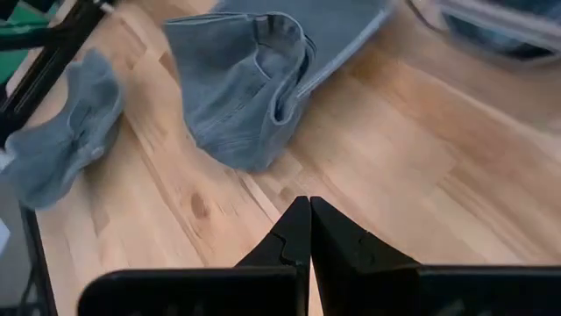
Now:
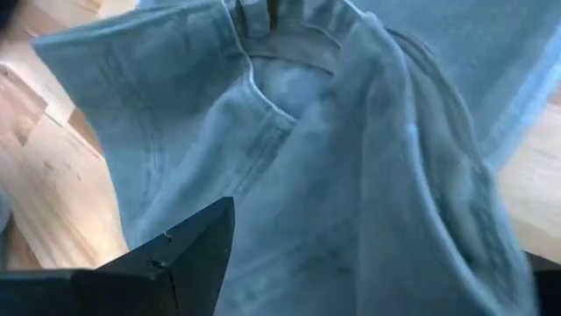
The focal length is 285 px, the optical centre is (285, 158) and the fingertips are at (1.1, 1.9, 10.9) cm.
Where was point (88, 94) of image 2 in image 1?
[182, 51]
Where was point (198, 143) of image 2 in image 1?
[224, 83]
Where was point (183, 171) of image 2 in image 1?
[215, 95]
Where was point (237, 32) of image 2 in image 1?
[252, 32]
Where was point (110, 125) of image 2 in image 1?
[185, 67]
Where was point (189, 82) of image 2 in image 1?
[224, 53]
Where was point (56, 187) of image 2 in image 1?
[148, 96]
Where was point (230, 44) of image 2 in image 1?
[248, 37]
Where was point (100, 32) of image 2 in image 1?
[192, 23]
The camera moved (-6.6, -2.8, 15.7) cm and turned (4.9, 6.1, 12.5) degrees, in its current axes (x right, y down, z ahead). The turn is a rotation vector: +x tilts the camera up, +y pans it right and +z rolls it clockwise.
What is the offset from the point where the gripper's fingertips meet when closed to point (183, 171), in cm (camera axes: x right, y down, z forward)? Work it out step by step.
Match in image 1: (215, 95)
Lens distortion: small
Corrected for the turn = (215, 95) rotated by (-4.9, -6.1, -12.5) degrees = (173, 138)
Disparity in y = 138 − 171 = -33 px
Pixels from centre = 138 − 158 = -20 px
Depth = (focal length × move down − pixels from centre × move ahead) / disparity = (285 × (-2.8) − (-20) × 15.7) / (-33) = (-798 − (-314)) / (-33) = -484 / (-33) = 14.7 cm
Right of the camera = (x − centre x) × depth / focal length = (183 − 285) × 14.7 / 285 = -5.3 cm
Down from the camera = (y − centre y) × depth / focal length = (171 − 158) × 14.7 / 285 = 0.7 cm
Offset = (right, down, depth) − fingertips = (-5.3, 0.7, 14.7) − (1.1, 1.9, 10.9) = (-6.4, -1.2, 3.8) cm
Is that point where the fingertips would close? no
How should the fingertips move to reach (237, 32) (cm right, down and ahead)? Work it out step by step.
Match in image 1: (252, 32)
Lens distortion: small
Corrected for the turn = (252, 32) rotated by (-4.9, -6.1, -12.5) degrees = (199, 71)
Disparity in y = 71 − 32 = 39 px
Pixels from centre = 71 − 158 = -87 px
Depth = (focal length × move down − pixels from centre × move ahead) / disparity = (285 × (-2.8) − (-87) × 15.7) / 39 = (-798 − (-1365.9)) / 39 = 567.9 / 39 = 14.6 cm
Right of the camera = (x − centre x) × depth / focal length = (237 − 285) × 14.6 / 285 = -2.5 cm
Down from the camera = (y − centre y) × depth / focal length = (32 − 158) × 14.6 / 285 = -6.5 cm
Offset = (right, down, depth) − fingertips = (-2.5, -6.5, 14.6) − (1.1, 1.9, 10.9) = (-3.6, -8.4, 3.7) cm
Is that point where the fingertips would close? no
